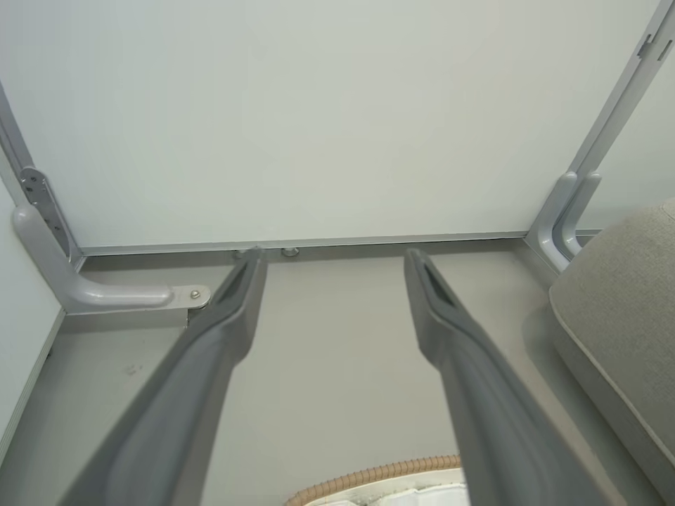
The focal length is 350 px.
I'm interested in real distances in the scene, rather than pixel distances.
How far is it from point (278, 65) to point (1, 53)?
1.099 feet

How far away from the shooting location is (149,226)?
1.888ft

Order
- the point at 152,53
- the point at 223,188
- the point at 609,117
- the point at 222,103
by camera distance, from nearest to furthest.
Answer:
the point at 152,53
the point at 222,103
the point at 223,188
the point at 609,117

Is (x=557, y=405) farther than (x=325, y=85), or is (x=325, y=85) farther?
(x=557, y=405)

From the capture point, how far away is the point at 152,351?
543 mm

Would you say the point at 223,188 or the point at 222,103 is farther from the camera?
the point at 223,188

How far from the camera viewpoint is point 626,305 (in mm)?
453

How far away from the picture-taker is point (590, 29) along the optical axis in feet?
1.68

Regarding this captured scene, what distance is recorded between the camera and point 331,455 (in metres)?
0.47

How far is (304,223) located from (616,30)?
596mm

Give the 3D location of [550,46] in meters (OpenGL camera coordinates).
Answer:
(0.330, 0.320, -0.516)

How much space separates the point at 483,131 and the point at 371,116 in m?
0.21

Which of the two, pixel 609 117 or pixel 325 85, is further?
pixel 609 117

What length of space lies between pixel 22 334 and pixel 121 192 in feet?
0.78

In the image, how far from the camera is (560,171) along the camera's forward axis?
27.45 inches

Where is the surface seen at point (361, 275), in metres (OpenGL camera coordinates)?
(0.051, -0.046, -0.735)

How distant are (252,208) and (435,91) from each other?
1.166 ft

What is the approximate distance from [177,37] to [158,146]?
6.07 inches

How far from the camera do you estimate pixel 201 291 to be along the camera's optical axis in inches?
21.68

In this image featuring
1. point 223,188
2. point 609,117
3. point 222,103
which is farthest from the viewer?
point 609,117

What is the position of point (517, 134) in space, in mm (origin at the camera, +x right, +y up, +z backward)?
(322, 213, -613)

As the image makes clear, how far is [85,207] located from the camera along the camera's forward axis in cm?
52.6

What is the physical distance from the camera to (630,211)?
32.68 inches
